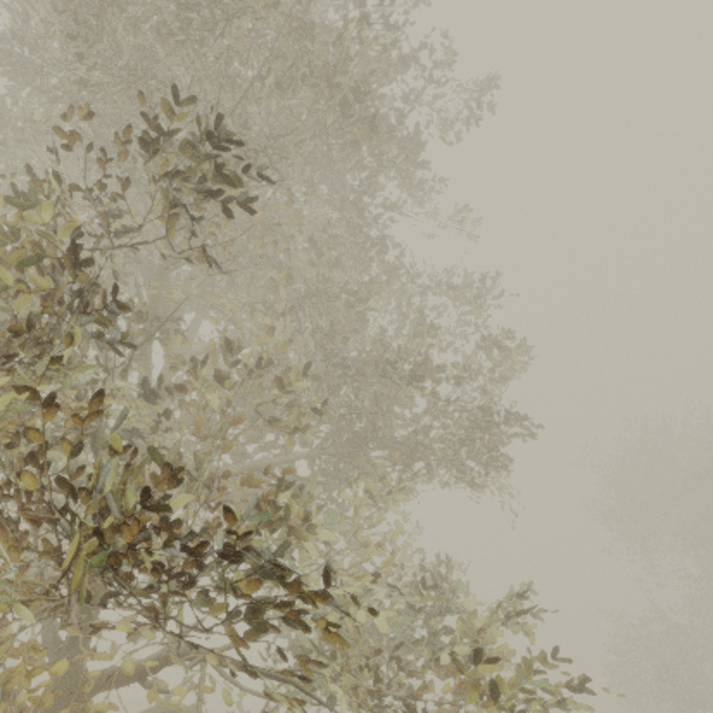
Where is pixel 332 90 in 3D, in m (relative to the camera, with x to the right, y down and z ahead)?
(-0.32, -3.21, 6.48)

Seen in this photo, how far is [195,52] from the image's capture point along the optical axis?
6704mm

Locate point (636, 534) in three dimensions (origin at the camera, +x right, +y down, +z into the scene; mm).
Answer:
(13822, 8796, 29472)

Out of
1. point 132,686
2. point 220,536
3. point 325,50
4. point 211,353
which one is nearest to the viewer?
point 220,536

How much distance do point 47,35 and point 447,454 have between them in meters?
7.45

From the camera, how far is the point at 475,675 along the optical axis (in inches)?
158

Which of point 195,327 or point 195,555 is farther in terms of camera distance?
point 195,327

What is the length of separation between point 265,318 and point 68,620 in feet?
9.28

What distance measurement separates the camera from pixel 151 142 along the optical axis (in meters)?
3.25

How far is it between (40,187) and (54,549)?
2.62 m

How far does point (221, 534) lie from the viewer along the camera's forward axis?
10.3 ft

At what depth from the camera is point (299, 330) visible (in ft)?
28.9

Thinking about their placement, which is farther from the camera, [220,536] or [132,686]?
[132,686]

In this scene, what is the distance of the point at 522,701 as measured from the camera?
219 inches

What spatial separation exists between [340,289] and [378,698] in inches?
214

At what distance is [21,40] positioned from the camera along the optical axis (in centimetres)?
697

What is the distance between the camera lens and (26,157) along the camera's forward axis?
897 centimetres

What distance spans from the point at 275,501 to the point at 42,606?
5.82 ft

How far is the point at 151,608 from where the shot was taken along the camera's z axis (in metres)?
2.89

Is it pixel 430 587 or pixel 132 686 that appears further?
pixel 132 686

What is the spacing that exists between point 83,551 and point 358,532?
3.36 meters

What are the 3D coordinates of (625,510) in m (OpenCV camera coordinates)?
(13.74, 7.83, 30.33)

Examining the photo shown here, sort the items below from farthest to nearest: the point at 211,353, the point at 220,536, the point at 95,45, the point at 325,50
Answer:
the point at 325,50, the point at 95,45, the point at 211,353, the point at 220,536
